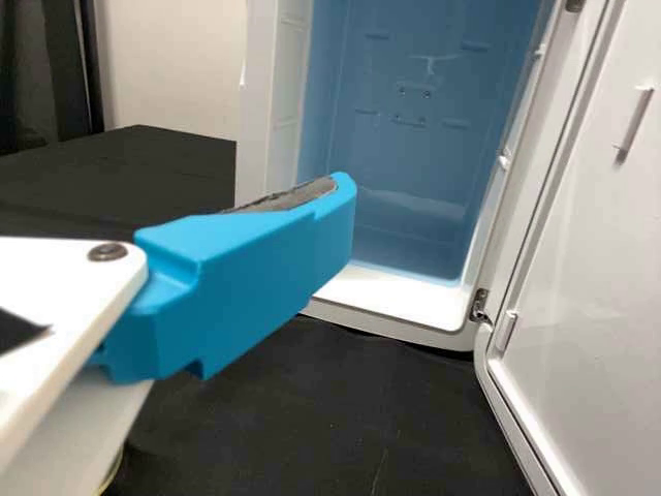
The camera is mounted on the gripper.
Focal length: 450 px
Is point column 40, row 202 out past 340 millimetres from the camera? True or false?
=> True.
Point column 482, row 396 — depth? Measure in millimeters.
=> 385 millimetres.
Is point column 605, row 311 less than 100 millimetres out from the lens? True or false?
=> False.
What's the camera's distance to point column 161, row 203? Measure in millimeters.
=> 701 millimetres.
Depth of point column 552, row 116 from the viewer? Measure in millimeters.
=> 322 millimetres.
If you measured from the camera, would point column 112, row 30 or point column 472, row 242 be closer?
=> Point column 472, row 242.
